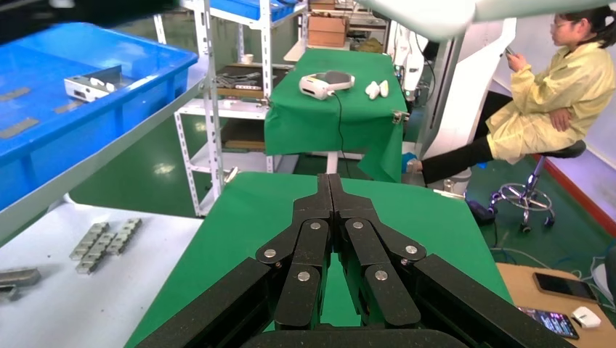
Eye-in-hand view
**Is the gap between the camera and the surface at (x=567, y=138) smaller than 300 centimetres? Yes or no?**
Yes.

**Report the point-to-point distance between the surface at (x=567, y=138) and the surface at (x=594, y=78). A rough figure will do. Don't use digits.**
Twenty-six centimetres.

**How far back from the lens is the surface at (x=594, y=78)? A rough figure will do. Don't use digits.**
One hundred twenty-four centimetres.

